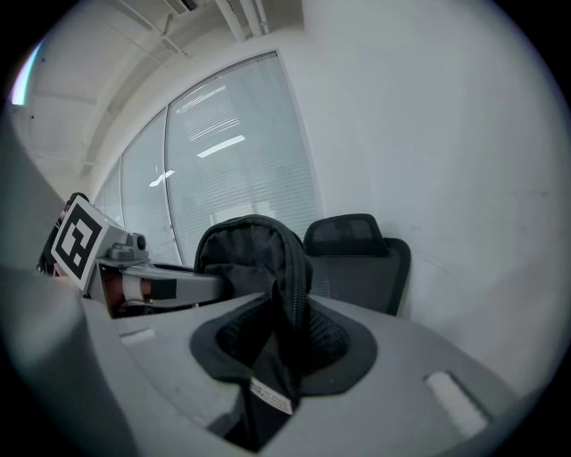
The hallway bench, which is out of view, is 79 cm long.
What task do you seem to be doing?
Handling a black zippered bag
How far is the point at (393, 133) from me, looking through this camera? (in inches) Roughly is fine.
15
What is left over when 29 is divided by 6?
The remainder is 5.
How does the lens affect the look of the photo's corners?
The wide fisheye view leaves the corners dark.
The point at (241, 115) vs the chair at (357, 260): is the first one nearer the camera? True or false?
False.
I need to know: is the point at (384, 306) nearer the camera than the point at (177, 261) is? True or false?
True.
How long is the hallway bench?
The hallway bench is 79 cm long.
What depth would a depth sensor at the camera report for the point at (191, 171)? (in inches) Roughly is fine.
31
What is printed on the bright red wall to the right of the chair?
The wall to the right of the chair is white, not red, and no printing can be seen on it.
